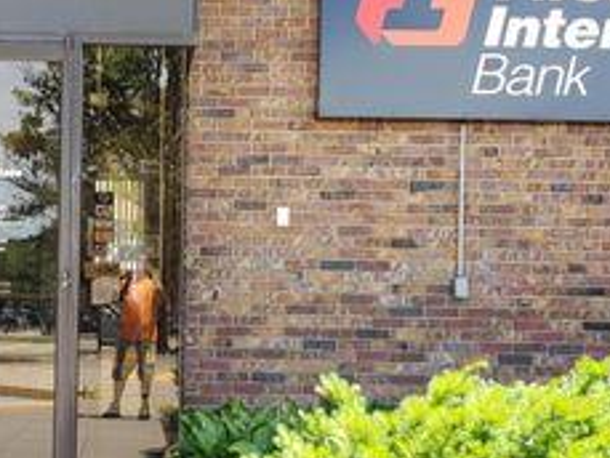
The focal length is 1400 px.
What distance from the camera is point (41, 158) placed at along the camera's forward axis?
7.28 metres

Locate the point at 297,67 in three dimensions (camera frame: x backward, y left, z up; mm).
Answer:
(-7723, 45, 888)

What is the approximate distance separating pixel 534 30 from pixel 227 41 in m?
1.68

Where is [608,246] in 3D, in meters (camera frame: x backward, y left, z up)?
(-7.89, -1.67, -0.09)

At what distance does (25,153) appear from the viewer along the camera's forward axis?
7276mm

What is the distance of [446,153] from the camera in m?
7.81

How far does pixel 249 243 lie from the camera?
7662mm

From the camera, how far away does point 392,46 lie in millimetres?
7721

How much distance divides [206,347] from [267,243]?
0.66m

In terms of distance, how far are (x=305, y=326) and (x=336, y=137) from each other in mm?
1055

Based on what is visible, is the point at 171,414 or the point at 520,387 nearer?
the point at 520,387

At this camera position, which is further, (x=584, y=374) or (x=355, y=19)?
(x=355, y=19)

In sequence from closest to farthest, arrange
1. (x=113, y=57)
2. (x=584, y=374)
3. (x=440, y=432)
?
1. (x=440, y=432)
2. (x=584, y=374)
3. (x=113, y=57)

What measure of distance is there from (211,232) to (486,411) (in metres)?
3.73

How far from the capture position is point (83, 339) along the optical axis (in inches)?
288

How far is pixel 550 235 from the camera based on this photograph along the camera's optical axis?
25.8 ft

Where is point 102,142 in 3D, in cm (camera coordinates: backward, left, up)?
(-748, 109, 47)

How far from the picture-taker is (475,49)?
25.4 ft

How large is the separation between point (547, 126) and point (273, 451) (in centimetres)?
253

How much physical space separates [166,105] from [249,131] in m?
0.49

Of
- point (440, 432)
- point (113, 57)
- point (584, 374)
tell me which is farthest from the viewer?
point (113, 57)

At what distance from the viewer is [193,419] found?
6962 mm

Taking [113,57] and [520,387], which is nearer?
[520,387]
